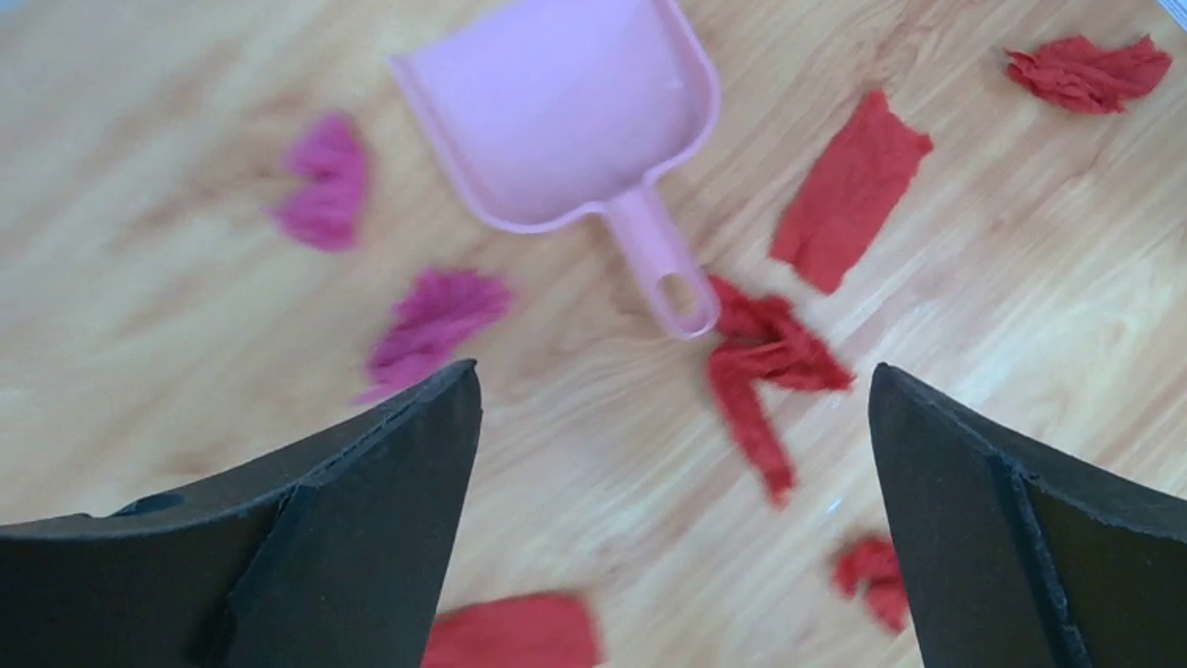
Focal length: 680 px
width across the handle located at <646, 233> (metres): 0.028
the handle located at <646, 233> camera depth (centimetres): 33.1
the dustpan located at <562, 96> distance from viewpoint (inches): 14.1
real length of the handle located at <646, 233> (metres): 0.082
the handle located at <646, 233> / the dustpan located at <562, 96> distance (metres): 0.092
